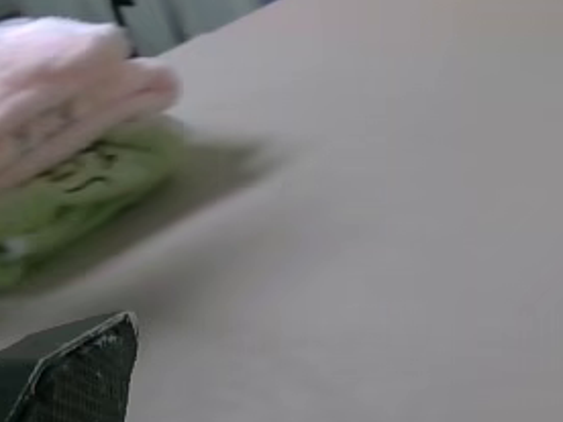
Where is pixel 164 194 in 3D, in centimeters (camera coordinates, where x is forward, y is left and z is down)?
(49.1, 6.9, -0.9)

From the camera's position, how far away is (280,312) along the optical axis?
33.1 centimetres

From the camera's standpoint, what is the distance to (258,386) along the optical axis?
0.935 feet

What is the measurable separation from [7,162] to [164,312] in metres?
0.129

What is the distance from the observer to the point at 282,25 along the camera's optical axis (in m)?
0.792

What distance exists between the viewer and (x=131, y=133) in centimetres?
47.3

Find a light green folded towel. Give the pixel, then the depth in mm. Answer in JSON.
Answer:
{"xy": [41, 215], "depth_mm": 437}

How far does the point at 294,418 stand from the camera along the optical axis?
263mm

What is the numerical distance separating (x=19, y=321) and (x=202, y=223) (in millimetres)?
106

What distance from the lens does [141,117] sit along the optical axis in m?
0.479

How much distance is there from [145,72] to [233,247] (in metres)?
0.130

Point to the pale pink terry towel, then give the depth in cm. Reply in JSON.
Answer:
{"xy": [1, 107], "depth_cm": 42.0}

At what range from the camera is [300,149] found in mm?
495

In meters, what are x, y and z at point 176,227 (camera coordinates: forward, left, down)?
(0.443, 0.056, 0.009)

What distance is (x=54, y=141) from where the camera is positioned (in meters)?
0.441
